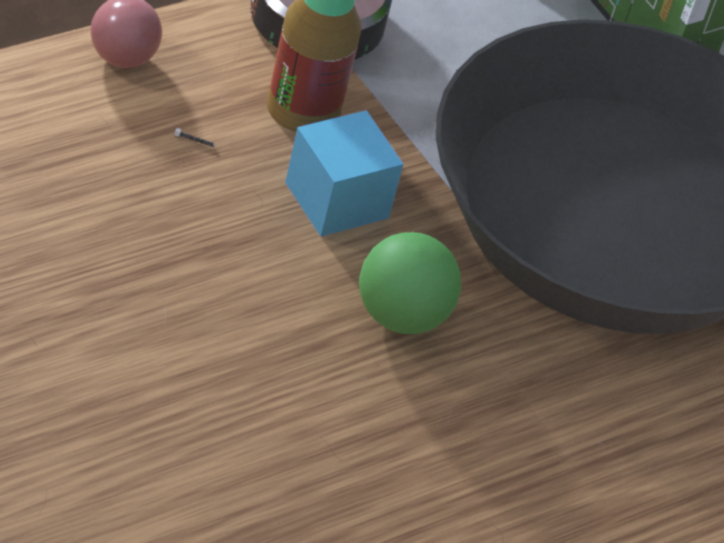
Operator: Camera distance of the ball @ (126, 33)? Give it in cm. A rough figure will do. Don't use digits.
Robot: One hundred fifty-five centimetres
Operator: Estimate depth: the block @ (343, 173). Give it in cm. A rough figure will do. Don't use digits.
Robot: One hundred forty-nine centimetres
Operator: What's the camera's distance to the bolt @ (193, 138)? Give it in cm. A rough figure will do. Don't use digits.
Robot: One hundred fifty-five centimetres
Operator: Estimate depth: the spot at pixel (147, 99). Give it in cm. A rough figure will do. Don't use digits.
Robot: One hundred fifty-seven centimetres
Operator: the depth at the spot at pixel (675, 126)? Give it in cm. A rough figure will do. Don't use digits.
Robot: One hundred sixty-three centimetres
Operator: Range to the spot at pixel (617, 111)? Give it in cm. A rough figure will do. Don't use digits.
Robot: One hundred sixty-three centimetres
